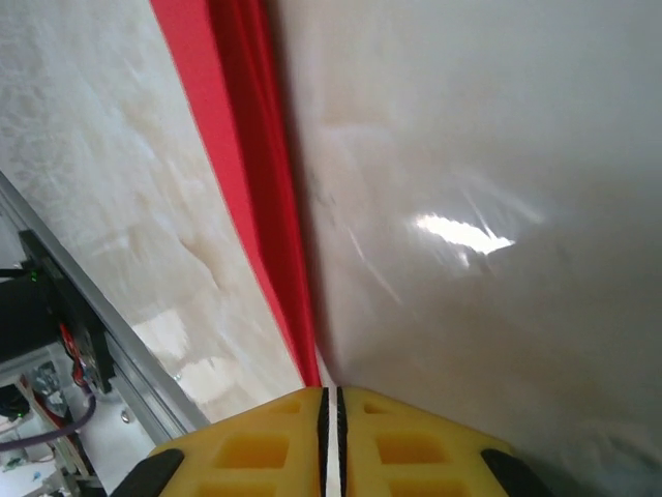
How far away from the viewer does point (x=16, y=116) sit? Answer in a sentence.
Point (x=16, y=116) appears at a camera distance of 27.3 cm.
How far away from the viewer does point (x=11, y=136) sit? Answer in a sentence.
Point (x=11, y=136) appears at a camera distance of 31.1 cm.
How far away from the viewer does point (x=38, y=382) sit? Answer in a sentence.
Point (x=38, y=382) appears at a camera distance of 67.7 cm.
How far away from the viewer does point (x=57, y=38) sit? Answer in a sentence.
Point (x=57, y=38) appears at a camera distance of 16.1 cm.
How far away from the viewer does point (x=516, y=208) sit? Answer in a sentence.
Point (x=516, y=208) appears at a camera distance of 5.3 cm.
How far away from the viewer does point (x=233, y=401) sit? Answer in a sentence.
Point (x=233, y=401) appears at a camera distance of 14.6 cm.
